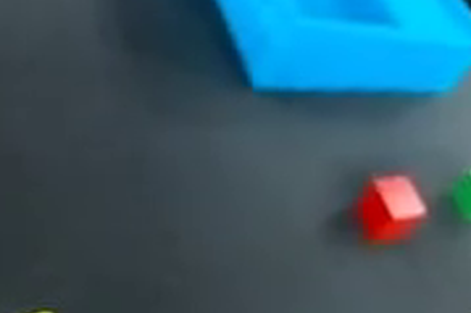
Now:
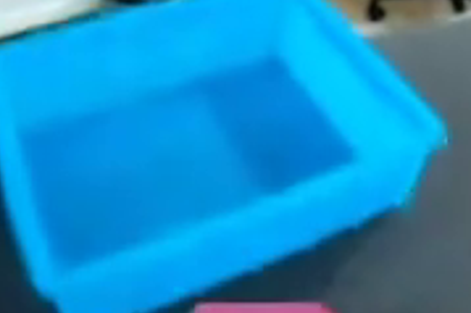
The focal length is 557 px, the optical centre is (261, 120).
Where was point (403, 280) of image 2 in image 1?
[443, 133]
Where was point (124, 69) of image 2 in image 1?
out of view
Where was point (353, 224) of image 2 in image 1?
[415, 93]
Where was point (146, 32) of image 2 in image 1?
out of view
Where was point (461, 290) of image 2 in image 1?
out of view
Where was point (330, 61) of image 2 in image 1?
out of view
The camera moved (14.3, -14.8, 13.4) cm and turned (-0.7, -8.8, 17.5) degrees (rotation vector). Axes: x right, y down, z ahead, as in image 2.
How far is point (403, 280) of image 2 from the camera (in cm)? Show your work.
Match in image 1: (443, 133)
Lens distortion: too large to triangulate
Estimated depth ≈ 31.1 cm
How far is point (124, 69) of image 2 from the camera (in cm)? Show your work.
Match in image 1: out of view, so can't triangulate
Estimated depth ≈ 36.3 cm
